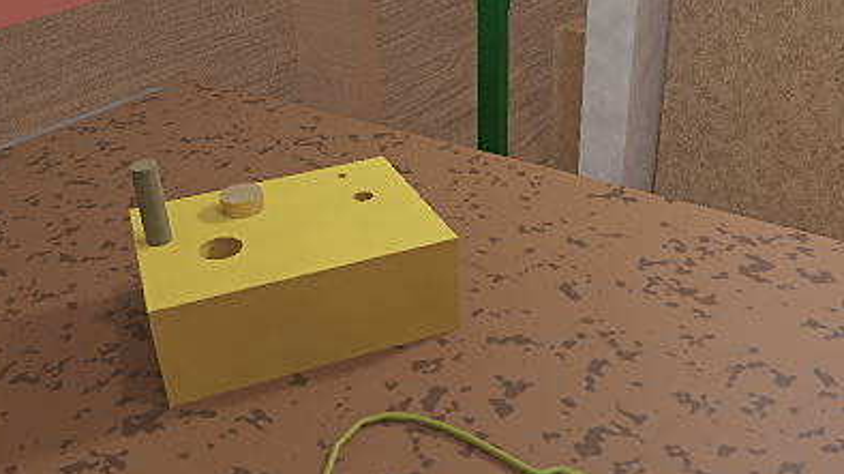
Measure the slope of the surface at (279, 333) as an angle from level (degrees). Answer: 90 deg
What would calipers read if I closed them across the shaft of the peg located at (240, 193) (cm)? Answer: 2.2 cm
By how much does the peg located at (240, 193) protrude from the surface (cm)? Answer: 0.9 cm
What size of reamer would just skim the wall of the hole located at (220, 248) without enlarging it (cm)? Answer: 2.1 cm
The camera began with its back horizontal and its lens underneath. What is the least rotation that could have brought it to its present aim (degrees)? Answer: 60 deg
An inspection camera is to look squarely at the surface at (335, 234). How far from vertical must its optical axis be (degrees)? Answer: 0 deg
